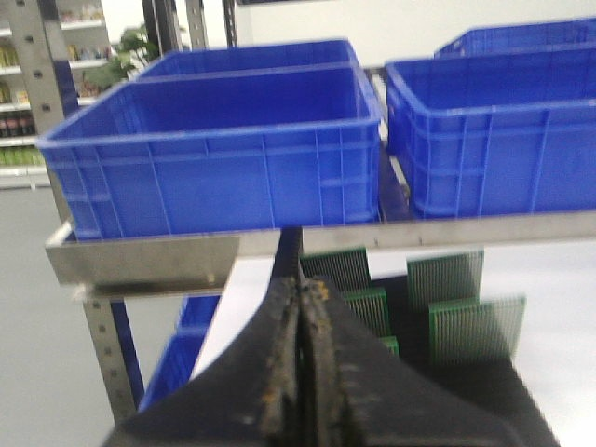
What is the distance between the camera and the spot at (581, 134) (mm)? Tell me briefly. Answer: The spot at (581, 134) lies at roughly 540 millimeters from the camera.
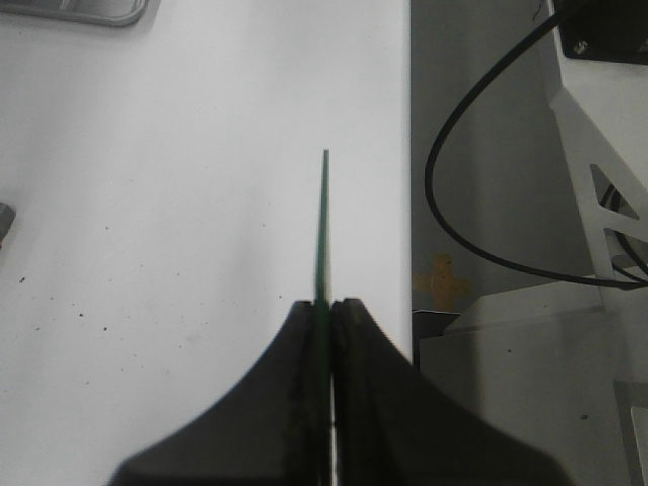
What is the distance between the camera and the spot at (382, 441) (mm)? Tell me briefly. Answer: The spot at (382, 441) lies at roughly 65 millimeters from the camera.
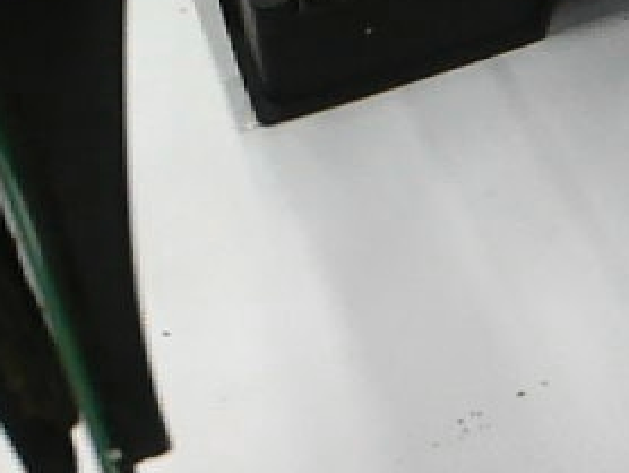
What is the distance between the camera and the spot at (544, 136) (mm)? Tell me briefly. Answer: The spot at (544, 136) lies at roughly 339 millimeters from the camera.
